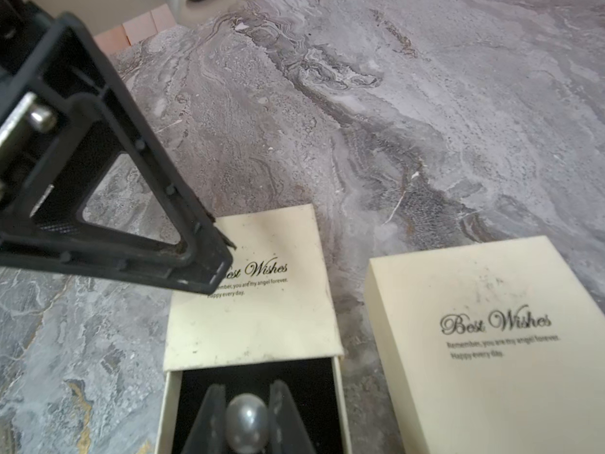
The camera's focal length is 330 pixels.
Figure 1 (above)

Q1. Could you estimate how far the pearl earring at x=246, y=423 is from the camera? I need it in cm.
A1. roughly 8.6 cm

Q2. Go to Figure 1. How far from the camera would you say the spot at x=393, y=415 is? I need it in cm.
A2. roughly 15.6 cm

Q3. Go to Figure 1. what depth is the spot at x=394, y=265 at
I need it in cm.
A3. roughly 16.0 cm

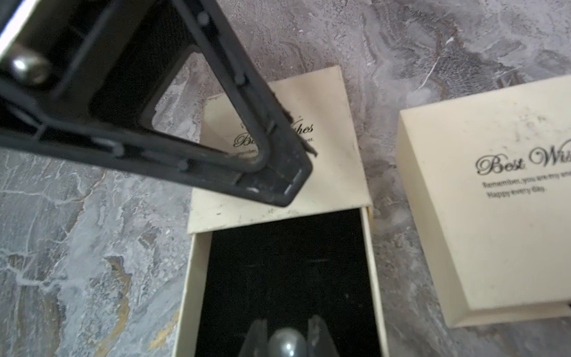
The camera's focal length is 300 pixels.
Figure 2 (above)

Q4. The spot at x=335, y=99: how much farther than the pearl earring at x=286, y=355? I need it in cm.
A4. roughly 5.9 cm

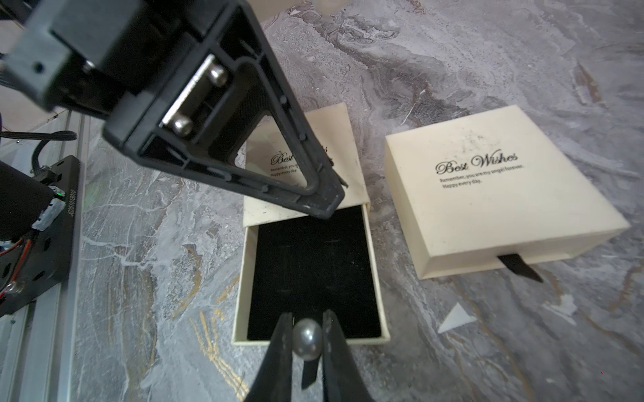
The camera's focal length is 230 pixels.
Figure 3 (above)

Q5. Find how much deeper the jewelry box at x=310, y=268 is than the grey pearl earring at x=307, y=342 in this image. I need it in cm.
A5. roughly 5.1 cm

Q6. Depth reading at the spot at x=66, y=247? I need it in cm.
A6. roughly 21.6 cm

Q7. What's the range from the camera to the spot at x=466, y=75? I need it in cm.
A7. roughly 21.1 cm

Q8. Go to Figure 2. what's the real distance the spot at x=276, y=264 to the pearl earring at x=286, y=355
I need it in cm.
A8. roughly 4.2 cm

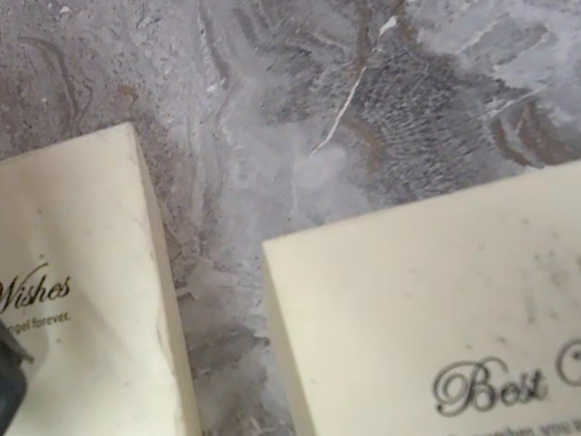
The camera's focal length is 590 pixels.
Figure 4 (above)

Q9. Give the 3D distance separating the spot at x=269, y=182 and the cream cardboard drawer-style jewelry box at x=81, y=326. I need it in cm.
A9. roughly 7.5 cm

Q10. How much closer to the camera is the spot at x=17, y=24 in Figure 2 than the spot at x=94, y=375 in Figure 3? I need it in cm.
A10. 8.8 cm

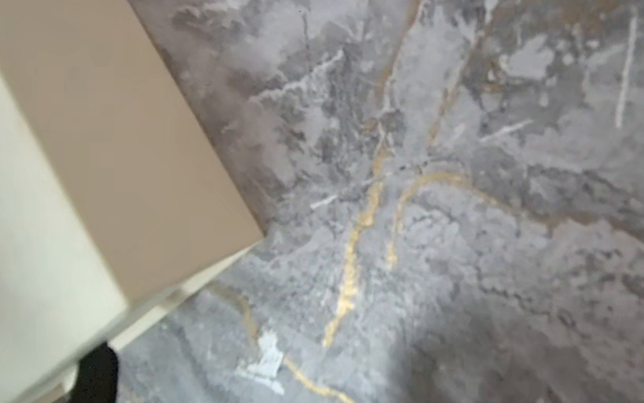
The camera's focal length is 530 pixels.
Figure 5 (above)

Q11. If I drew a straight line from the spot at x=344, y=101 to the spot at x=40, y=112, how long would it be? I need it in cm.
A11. roughly 5.0 cm

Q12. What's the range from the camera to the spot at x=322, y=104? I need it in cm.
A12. roughly 10.4 cm

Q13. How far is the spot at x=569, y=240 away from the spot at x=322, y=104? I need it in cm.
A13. roughly 5.2 cm

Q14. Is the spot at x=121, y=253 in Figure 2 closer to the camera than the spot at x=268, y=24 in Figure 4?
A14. yep

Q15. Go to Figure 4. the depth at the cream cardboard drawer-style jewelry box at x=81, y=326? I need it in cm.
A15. roughly 10.8 cm

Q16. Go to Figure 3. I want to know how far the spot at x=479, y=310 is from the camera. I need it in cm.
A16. roughly 11.6 cm

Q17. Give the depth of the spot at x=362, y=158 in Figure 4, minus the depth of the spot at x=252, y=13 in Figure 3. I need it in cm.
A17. 9.4 cm

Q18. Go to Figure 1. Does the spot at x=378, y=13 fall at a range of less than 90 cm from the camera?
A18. yep

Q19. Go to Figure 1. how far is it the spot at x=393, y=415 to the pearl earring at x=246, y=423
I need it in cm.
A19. roughly 9.3 cm

